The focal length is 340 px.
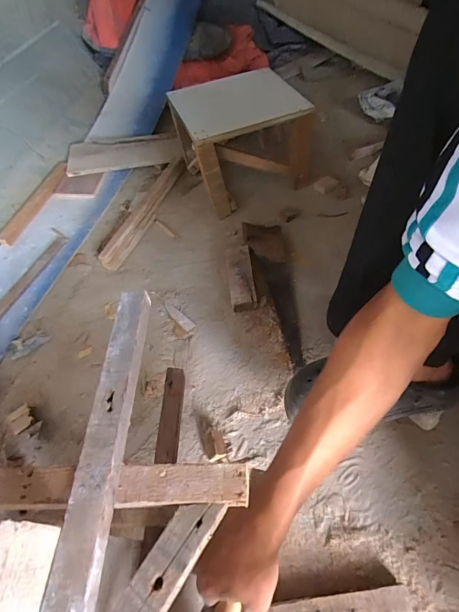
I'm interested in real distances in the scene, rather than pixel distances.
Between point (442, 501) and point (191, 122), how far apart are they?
1110 mm

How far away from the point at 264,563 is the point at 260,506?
0.046 meters

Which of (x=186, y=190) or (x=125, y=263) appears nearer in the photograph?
(x=125, y=263)

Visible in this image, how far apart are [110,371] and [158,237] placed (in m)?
0.588

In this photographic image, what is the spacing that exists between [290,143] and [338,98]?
0.946 feet

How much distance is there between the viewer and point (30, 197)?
974mm

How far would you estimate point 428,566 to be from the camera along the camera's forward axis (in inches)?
17.65

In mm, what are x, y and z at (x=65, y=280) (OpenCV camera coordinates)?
(-389, -59, 839)

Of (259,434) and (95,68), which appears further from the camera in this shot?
(95,68)

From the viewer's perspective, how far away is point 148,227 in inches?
36.29

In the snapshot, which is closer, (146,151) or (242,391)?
(242,391)

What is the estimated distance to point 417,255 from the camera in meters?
0.260

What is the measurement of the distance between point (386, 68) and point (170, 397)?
1.483m

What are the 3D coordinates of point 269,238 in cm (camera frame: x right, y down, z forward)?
(9.8, -16.2, 82.2)

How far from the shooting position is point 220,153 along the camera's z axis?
799 mm

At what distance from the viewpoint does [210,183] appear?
838mm

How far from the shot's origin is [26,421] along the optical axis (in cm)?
63.0

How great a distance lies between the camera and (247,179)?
953 mm

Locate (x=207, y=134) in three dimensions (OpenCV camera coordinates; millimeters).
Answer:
(-46, -374, 756)

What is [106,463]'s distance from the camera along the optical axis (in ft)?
0.965

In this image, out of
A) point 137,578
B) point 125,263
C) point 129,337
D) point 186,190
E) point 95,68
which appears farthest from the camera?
point 95,68

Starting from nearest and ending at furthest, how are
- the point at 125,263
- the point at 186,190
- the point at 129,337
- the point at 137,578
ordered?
the point at 137,578
the point at 129,337
the point at 125,263
the point at 186,190

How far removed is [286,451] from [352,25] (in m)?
1.433
